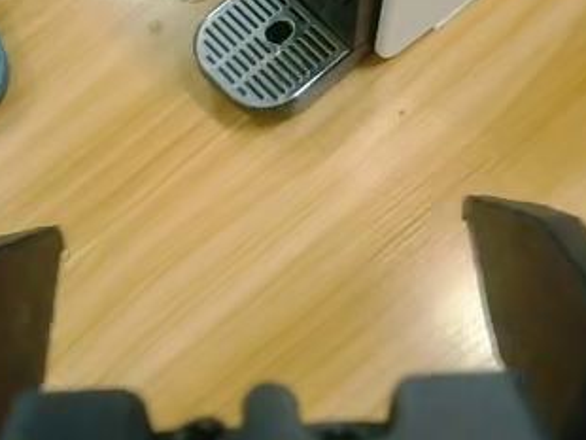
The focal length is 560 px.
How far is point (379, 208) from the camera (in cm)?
34.4
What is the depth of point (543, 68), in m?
0.36
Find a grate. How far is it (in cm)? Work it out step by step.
Pixel: (263, 48)
Edges: (225, 92), (307, 11)
Size in the image = √((307 - 225)² + (92 - 11)²) = 115 px
Real size ≈ 7.4 cm
Distance from the camera = focal length · real size / size in the image = 560 · 7.4 / 115 = 36.0 cm
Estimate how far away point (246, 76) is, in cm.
34.6
